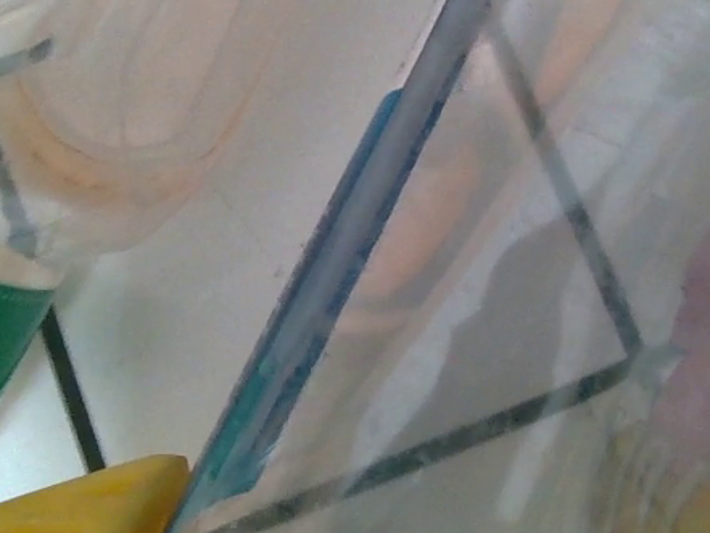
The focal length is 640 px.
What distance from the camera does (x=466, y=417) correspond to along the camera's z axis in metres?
0.115

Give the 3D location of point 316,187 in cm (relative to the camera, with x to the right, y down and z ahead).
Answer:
(-0.7, -1.5, 12.1)

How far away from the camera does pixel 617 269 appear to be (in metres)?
0.115

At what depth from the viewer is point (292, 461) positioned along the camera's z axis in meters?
0.116

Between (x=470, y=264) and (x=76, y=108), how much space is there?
70mm

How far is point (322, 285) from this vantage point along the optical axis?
11.8 cm

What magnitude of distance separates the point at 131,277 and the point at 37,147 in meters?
0.042

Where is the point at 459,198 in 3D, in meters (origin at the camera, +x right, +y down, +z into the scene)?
(0.020, -0.013, 0.118)

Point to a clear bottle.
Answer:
[533,263]

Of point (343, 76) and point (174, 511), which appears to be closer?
point (174, 511)

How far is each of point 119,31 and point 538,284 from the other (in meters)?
0.080

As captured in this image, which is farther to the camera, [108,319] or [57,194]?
[108,319]

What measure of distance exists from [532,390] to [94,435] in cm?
8.1

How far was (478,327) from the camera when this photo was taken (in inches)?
4.56

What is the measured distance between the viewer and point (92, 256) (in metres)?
0.122

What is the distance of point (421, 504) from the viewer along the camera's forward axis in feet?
0.374

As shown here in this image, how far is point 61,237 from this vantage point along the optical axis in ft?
0.307
